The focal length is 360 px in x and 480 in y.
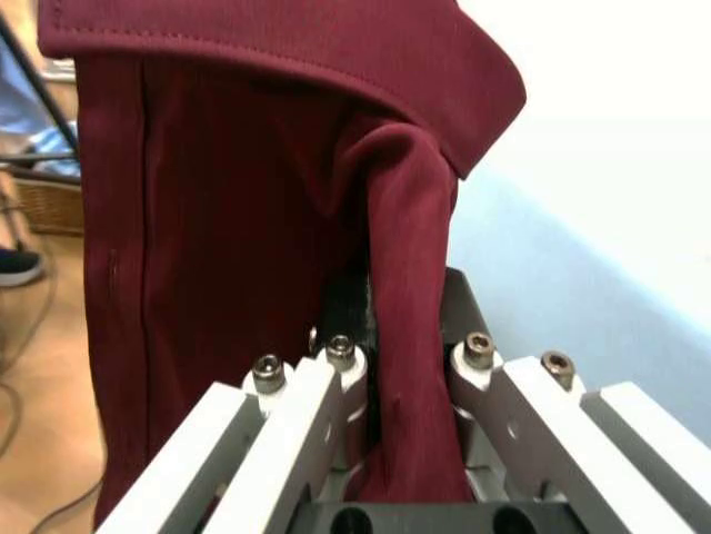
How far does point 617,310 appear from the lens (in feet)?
1.661

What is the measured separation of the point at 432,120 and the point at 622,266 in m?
0.526

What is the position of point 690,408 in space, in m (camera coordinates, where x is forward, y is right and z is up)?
(0.437, 0.415, -0.128)

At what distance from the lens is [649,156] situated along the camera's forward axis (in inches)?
22.75

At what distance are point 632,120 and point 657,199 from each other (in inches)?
4.17

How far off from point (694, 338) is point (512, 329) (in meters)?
0.255

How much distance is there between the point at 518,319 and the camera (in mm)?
646

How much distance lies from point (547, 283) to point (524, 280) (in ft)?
0.134

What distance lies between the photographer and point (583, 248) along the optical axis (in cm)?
54.9

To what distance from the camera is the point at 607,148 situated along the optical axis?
632mm

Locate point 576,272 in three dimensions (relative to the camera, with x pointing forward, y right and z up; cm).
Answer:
(55.7, 34.9, -0.3)

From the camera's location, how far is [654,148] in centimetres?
56.9

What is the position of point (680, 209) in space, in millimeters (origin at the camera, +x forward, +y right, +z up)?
(548, 505, 69)

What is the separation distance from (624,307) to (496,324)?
22.4 centimetres

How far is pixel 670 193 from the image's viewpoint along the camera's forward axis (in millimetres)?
558

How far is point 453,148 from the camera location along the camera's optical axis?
129 millimetres

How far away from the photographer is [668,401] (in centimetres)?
45.7
